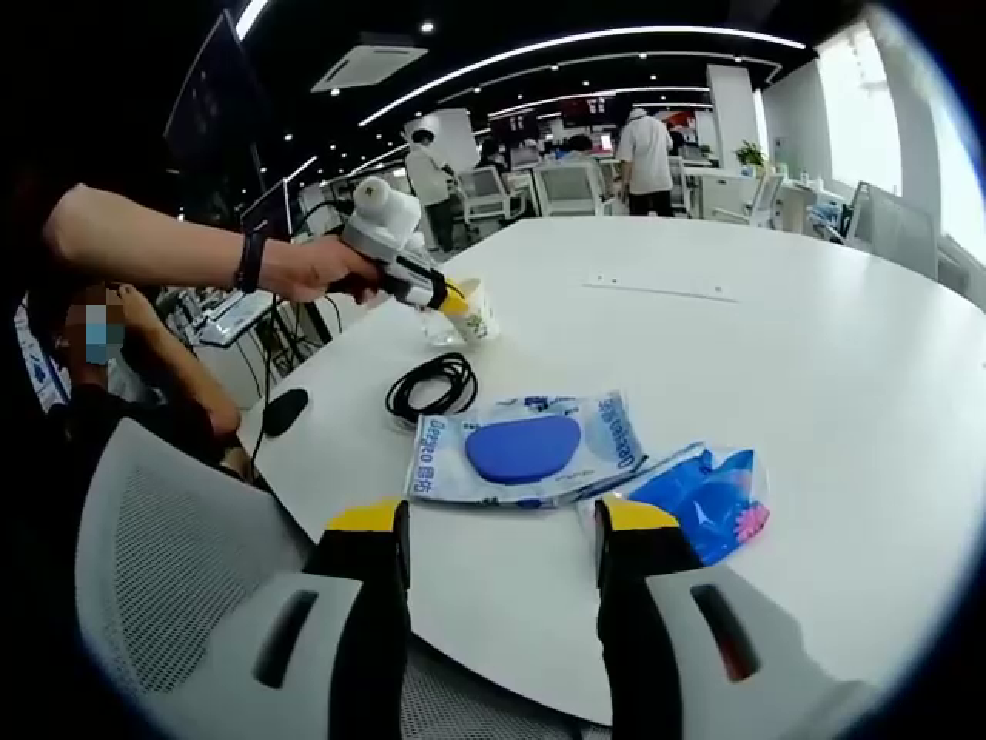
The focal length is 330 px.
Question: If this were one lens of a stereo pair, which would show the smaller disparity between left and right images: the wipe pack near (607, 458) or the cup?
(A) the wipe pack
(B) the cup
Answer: B

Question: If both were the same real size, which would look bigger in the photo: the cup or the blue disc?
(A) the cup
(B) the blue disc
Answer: B

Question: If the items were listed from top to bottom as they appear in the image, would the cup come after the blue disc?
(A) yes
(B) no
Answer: B

